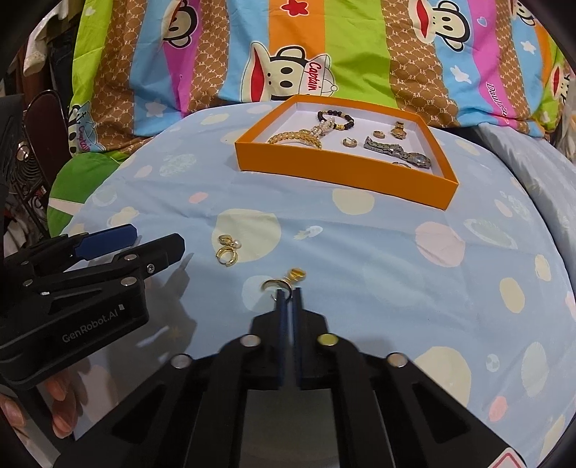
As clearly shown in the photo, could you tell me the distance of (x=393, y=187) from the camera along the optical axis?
0.17 m

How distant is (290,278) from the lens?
0.14 metres

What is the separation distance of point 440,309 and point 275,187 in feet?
0.53

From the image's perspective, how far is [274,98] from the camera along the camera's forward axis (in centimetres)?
41.5

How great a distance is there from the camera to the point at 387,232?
15.5 centimetres

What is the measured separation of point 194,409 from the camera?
0.05m

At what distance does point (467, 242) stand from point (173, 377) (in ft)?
0.69

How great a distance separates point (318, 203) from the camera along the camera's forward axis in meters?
0.18

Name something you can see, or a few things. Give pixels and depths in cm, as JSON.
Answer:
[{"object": "watch", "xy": [396, 153], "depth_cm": 22.6}, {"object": "orange tray", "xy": [335, 173], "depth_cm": 18.4}]

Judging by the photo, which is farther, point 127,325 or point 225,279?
point 225,279

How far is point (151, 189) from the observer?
0.698 feet

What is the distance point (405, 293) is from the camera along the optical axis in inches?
4.85

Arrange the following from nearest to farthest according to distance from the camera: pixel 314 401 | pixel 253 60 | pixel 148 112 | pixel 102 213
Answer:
pixel 314 401 → pixel 102 213 → pixel 253 60 → pixel 148 112

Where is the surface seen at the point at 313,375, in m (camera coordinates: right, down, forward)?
(0.008, 0.045, 0.066)

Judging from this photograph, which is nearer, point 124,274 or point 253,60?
point 124,274

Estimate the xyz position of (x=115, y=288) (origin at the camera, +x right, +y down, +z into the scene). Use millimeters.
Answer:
(-66, 18, 65)

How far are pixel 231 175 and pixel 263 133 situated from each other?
0.236ft

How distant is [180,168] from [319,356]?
25.0 centimetres
